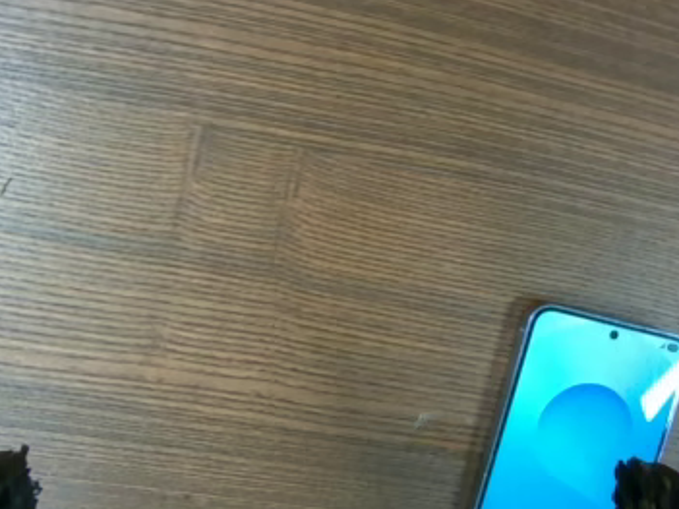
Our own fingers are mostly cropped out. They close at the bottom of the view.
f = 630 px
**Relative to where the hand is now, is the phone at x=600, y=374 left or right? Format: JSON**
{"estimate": "right"}

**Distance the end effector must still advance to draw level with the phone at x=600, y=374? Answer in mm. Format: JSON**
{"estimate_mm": 133}

